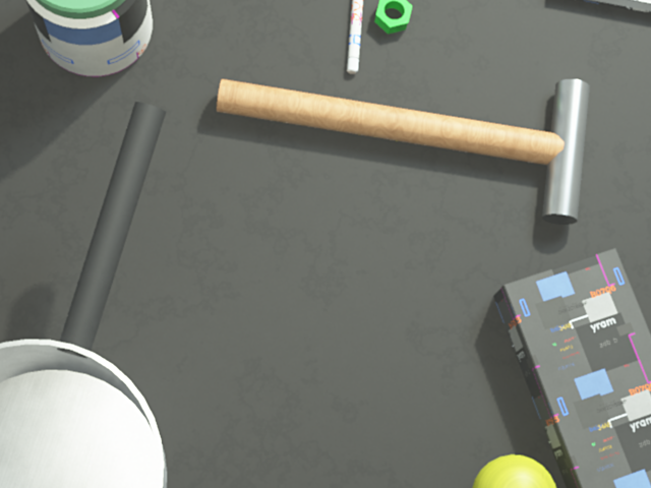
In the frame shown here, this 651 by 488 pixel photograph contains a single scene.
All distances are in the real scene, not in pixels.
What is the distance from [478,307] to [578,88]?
0.614 feet

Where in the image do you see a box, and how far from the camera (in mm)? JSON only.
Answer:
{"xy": [601, 385], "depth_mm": 890}

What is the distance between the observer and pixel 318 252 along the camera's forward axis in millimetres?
941

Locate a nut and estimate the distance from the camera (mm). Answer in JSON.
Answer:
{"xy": [396, 4], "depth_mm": 990}

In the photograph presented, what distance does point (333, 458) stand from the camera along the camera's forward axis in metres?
0.902

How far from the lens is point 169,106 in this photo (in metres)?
0.962

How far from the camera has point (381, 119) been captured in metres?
0.945

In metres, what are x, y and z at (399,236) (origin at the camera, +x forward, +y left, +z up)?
(0.949, -0.056, 0.006)

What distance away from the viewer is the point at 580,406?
0.886 meters

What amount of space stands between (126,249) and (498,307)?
0.924 ft

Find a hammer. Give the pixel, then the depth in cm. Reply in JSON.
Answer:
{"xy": [440, 131], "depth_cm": 94.6}

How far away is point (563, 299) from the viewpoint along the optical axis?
905 mm

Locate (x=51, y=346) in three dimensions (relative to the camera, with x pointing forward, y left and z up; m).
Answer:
(0.818, 0.179, -0.067)

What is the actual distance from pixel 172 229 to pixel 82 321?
143 millimetres

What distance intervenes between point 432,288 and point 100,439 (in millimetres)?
268

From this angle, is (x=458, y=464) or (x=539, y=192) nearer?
(x=458, y=464)

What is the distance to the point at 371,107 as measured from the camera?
948 mm

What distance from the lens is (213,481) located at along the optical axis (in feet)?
2.927
